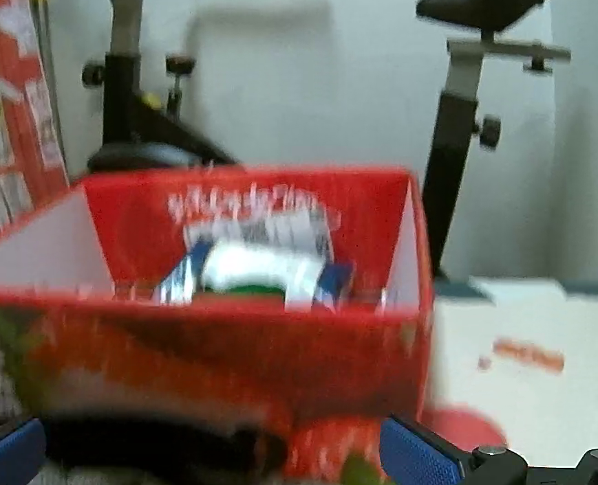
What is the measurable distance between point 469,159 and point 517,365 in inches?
30.97

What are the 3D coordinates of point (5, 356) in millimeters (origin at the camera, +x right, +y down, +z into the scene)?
(-166, 64, 252)

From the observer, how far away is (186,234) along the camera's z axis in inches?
17.65

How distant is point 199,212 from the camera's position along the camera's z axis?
43.9 centimetres

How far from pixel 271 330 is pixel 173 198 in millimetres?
261

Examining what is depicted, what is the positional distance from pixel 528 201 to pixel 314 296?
87.6cm

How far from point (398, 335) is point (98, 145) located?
44.43 inches

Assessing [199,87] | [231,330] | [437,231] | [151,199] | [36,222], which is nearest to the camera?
[231,330]

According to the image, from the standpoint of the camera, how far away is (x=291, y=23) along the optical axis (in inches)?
40.53

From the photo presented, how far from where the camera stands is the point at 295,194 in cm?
41.7

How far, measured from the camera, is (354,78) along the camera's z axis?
1045mm

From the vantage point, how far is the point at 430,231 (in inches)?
33.28

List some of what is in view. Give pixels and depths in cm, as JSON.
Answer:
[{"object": "blue-and-white soft pack", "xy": [258, 267], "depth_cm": 39.0}, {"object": "red cardboard box", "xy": [210, 367], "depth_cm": 22.3}, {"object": "black exercise bike", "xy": [122, 97], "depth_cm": 85.9}]

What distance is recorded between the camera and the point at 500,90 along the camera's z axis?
0.99 metres

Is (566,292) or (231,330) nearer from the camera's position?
(231,330)

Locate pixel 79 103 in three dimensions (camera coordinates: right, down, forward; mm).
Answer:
(-528, -357, 1154)

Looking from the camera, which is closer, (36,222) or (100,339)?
(100,339)

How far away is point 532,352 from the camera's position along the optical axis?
367 mm
